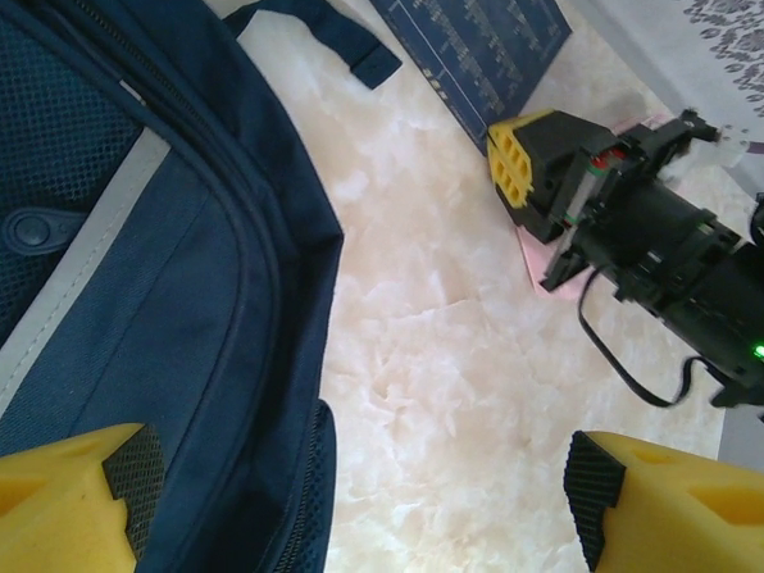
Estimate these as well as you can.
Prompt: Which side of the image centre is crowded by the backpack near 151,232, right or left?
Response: left

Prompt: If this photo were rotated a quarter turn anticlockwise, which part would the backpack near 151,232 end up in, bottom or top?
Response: bottom

